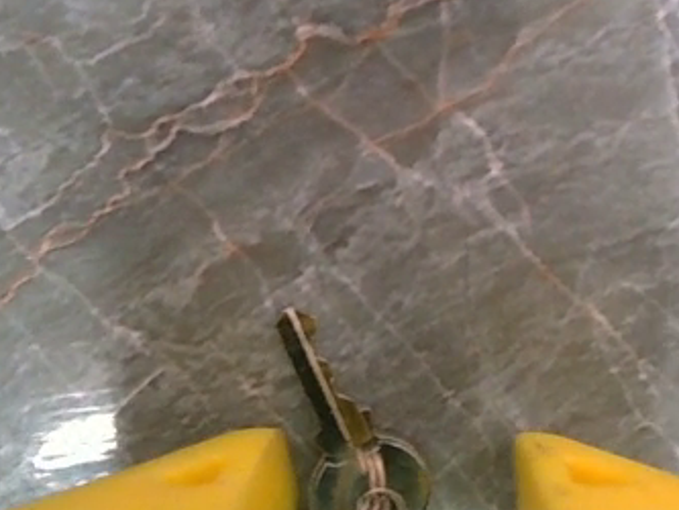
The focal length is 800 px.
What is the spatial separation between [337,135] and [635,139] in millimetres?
31

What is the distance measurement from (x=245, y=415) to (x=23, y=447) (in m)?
0.026

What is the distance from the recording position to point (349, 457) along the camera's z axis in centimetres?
9.3

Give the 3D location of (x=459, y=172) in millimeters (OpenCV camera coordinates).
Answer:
(13, -9, 83)

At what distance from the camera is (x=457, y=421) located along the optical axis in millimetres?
93

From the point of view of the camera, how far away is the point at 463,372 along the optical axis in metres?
0.091

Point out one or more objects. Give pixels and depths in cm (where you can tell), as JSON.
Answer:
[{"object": "key", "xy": [319, 388], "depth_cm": 9.1}, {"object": "small metal ring", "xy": [370, 488]}]

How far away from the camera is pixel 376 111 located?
81 mm

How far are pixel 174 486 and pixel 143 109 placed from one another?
37mm

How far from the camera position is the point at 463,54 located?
0.079 m

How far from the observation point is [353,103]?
81mm

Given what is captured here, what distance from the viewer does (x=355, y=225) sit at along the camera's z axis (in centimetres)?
8.5

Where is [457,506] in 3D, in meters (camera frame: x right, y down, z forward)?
(0.014, 0.029, 0.096)

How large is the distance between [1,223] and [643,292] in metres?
0.070

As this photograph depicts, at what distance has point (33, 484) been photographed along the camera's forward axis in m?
0.097
